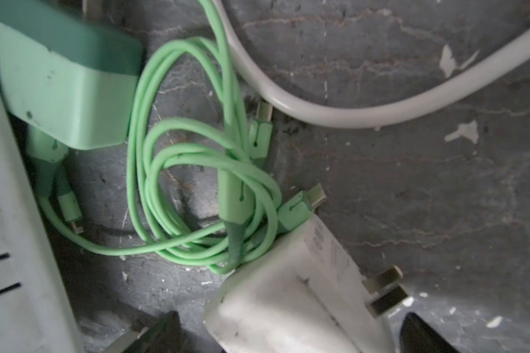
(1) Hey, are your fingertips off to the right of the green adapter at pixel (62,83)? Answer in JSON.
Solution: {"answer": true}
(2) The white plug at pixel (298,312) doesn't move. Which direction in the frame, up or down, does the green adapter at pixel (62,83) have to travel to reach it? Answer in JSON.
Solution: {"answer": "down"}
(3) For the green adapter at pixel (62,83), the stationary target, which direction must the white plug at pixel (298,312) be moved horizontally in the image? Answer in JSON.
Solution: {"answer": "left"}
